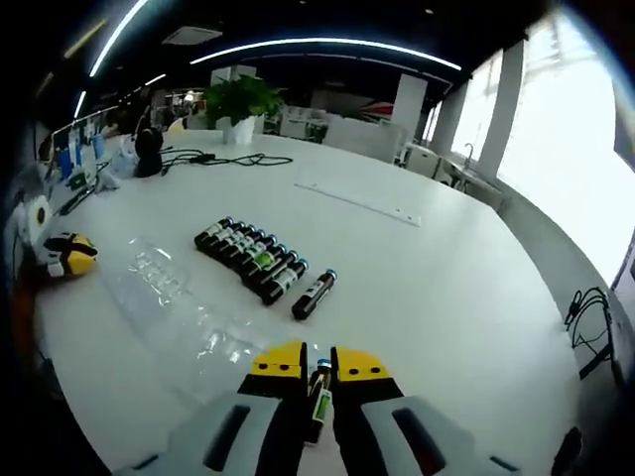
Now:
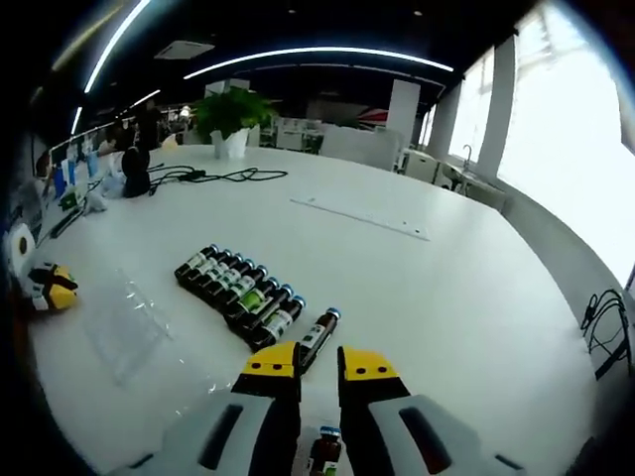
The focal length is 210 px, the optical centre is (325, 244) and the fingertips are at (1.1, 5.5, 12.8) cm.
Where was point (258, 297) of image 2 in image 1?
[269, 259]
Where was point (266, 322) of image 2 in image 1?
[276, 277]
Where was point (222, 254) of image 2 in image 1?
[237, 225]
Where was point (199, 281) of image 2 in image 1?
[217, 245]
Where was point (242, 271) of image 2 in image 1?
[255, 238]
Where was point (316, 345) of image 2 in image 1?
[316, 296]
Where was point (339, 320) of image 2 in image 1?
[336, 280]
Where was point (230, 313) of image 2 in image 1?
[245, 272]
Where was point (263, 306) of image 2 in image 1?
[273, 265]
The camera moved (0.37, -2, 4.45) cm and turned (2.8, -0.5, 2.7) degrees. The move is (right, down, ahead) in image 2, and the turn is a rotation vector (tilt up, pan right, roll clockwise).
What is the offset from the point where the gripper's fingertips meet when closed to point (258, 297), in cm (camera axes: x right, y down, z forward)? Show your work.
Same point in image 1: (269, 259)
Lens distortion: too large to triangulate
Depth ≈ 19.2 cm
Right of the camera ≈ -6.6 cm
Down from the camera ≈ 5.3 cm
From the fingertips = (right, down, depth) - fingertips = (-6.6, 5.3, 19.2) - (1.1, 5.5, 12.8) = (-7.7, -0.2, 6.4) cm
Would the fingertips close on that exact spot? no
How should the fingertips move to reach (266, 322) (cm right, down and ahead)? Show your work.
Same point in image 1: (276, 277)
Lens distortion: too large to triangulate
Depth ≈ 17.1 cm
Right of the camera ≈ -5.3 cm
Down from the camera ≈ 7.0 cm
From the fingertips = (right, down, depth) - fingertips = (-5.3, 7.0, 17.1) - (1.1, 5.5, 12.8) = (-6.4, 1.5, 4.3) cm
Would the fingertips close on that exact spot? no
